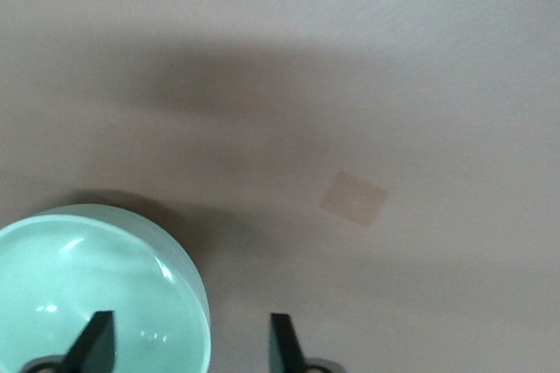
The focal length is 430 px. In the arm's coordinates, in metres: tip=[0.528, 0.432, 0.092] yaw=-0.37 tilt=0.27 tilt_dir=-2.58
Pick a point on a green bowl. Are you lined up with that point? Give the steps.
Green bowl: pixel (66, 264)
Spot straight below the gripper: (227, 230)
Offset right in the image ≈ -0.092 m
Offset up in the image ≈ -0.019 m
Image right, in the arm's axes = (cos(yaw), sin(yaw)) = (cos(-0.37), sin(-0.37)) = (0.932, -0.362)
Image up, in the arm's axes = (-sin(yaw), cos(yaw)) = (0.362, 0.932)
Move = offset right × image right + offset up × image up = -0.092 × (0.932, -0.362) + (-0.019) × (0.362, 0.932) = (-0.093, 0.016) m
New position = tip + move = (0.528, 0.432) + (-0.093, 0.016) = (0.435, 0.448) m
Distance to move = √((-0.093)² + 0.016²) = 0.094 m
Lined up (within 0.02 m)? 0.094 ≥ 0.02, so no
